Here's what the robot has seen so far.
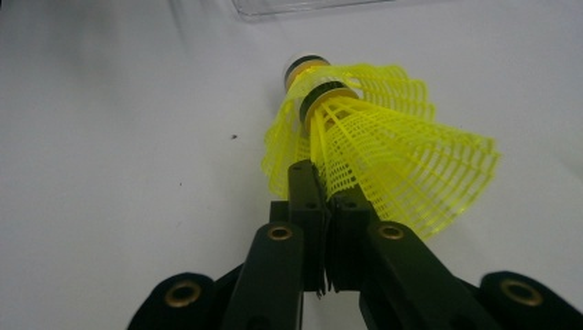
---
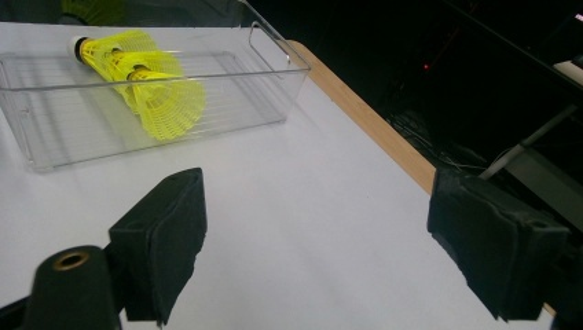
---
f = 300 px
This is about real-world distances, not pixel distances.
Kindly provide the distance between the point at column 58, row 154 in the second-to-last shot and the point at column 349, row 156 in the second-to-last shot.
~12.9 centimetres
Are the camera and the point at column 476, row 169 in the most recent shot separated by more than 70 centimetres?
Yes
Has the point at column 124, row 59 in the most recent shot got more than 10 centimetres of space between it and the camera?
Yes
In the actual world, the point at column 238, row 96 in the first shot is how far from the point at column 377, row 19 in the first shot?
They're about 13.3 centimetres apart.
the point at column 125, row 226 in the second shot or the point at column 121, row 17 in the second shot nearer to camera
The point at column 125, row 226 in the second shot is nearer.
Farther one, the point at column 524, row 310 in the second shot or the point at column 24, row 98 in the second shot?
My answer is the point at column 24, row 98 in the second shot.
